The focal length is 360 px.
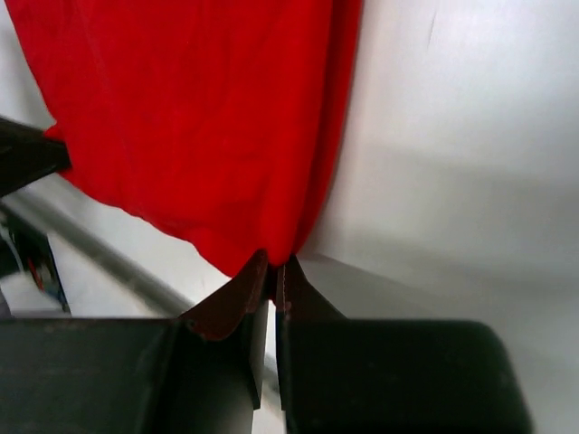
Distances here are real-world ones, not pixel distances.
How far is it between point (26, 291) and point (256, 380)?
1.492 ft

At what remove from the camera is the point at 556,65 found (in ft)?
0.269

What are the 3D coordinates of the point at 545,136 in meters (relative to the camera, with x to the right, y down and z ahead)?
(0.064, -0.021, 0.088)

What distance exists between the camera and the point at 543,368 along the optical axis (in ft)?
0.351

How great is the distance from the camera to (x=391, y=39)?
102 mm

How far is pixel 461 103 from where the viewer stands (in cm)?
9.7

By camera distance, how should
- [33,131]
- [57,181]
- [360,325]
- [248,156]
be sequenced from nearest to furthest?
[360,325] → [248,156] → [33,131] → [57,181]

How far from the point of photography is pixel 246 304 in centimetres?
9.1

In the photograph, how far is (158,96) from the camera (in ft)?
0.533

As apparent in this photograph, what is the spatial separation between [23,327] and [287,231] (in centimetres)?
9.6

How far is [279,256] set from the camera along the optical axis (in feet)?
0.431

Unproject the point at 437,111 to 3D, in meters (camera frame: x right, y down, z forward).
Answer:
(0.042, -0.032, 0.101)

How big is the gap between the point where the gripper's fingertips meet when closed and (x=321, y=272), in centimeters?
2.0

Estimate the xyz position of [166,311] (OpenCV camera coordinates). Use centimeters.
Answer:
(-9.0, 6.5, 25.8)

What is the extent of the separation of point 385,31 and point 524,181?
0.057 m

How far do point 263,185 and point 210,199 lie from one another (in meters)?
0.035

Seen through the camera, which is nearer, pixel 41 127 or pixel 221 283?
pixel 221 283

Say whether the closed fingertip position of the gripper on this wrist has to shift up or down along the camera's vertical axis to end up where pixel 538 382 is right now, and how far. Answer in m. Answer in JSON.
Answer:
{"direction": "down", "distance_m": 0.034}

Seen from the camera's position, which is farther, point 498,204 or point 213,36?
point 213,36

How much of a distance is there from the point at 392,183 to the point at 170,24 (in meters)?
0.108

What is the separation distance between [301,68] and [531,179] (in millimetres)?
71

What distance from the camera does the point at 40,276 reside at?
423 mm

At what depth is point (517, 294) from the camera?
10.4 centimetres

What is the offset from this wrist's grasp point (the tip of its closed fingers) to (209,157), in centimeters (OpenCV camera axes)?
(-2.8, -4.4, 0.1)

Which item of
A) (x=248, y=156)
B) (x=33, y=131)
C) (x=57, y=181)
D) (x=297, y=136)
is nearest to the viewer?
(x=297, y=136)

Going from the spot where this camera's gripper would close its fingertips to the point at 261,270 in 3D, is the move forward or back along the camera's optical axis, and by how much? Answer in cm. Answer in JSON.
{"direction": "back", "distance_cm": 2.8}
